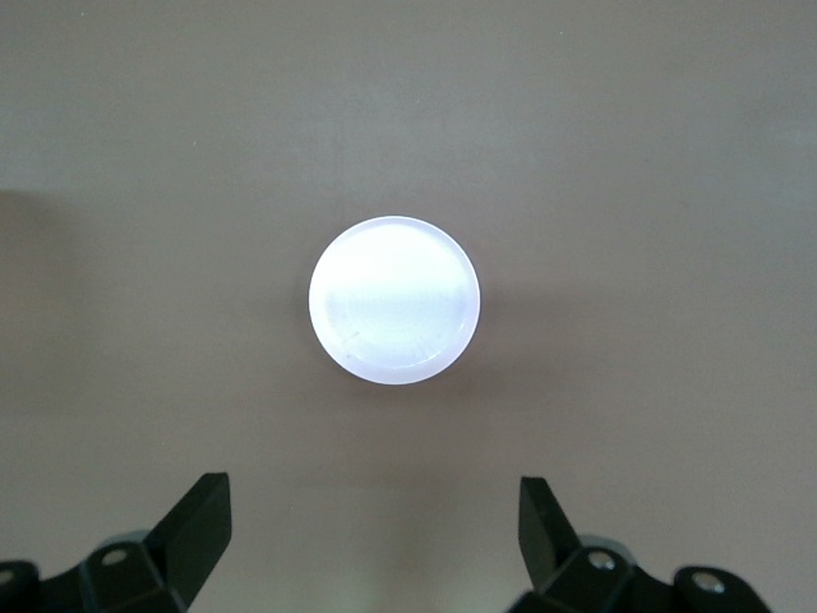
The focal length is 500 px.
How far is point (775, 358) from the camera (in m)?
0.564
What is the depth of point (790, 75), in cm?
50.9
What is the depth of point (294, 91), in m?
0.514
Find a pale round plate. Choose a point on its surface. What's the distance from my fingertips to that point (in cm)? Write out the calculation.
Where the fingertips would meet: at (379, 488), depth ≈ 16.4 cm
Pale round plate: at (396, 287), depth ≈ 55.0 cm
Ahead = object depth − fingertip depth = 55.0 − 16.4 = 38.6 cm
Right of the fingertips ≈ -0.6 cm
Down from the fingertips ≈ -8.3 cm
Total distance = √(ahead² + right² + down²) = √(38.6² + (-0.6)² + (-8.3)²) = 39.5 cm
